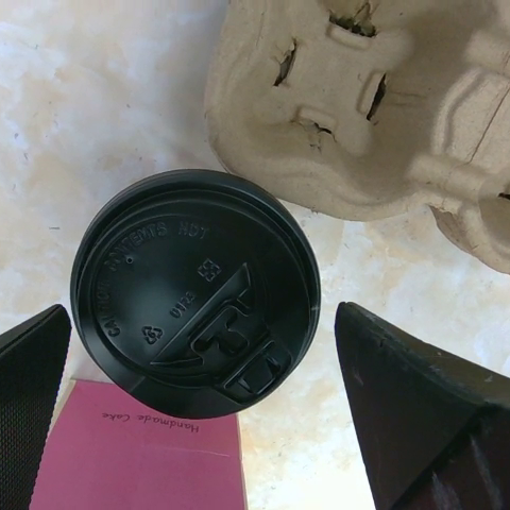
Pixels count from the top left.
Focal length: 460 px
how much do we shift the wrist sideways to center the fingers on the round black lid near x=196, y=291 left by 0.2 cm
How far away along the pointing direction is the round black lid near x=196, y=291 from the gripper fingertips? ~0.9 cm
